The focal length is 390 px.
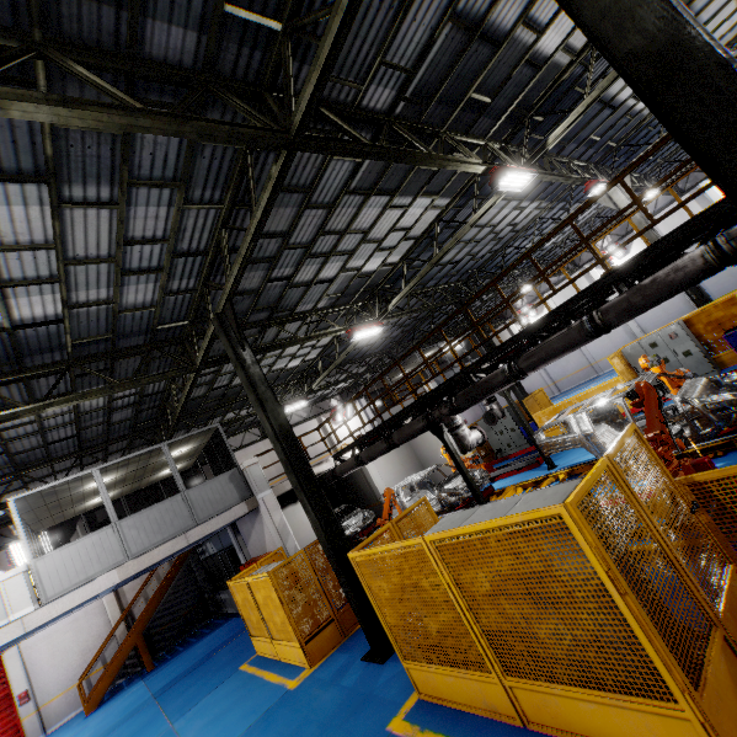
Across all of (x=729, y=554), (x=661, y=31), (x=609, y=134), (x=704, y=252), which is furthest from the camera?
(x=609, y=134)

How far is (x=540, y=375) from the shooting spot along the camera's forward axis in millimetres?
36072

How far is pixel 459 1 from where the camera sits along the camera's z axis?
6.60 m

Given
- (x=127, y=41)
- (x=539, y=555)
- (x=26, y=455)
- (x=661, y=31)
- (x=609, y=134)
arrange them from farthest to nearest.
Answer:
(x=609, y=134), (x=26, y=455), (x=127, y=41), (x=539, y=555), (x=661, y=31)

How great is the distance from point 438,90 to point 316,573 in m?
11.3

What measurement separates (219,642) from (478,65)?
20.4 m

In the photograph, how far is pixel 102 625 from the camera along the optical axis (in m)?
19.1

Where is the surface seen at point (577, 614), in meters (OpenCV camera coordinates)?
(1.96, 2.31, 3.74)

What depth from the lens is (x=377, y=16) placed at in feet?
20.0

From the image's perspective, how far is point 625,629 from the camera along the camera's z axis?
11.3 feet

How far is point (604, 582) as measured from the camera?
3.35 m

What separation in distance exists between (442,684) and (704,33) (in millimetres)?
7176

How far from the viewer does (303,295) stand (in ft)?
43.6

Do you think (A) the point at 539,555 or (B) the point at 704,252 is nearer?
(A) the point at 539,555

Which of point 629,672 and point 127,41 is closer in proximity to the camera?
point 629,672

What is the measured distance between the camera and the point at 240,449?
1040 inches

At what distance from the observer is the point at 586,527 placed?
336 centimetres

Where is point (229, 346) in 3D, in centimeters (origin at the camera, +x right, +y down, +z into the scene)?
(-322, -52, 904)

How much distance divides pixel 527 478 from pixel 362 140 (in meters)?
12.3

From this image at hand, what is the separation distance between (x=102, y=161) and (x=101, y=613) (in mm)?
22145

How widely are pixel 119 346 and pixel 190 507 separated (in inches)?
224

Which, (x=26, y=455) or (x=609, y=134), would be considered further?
(x=609, y=134)

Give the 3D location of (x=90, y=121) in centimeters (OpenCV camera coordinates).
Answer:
(-305, -271, 425)
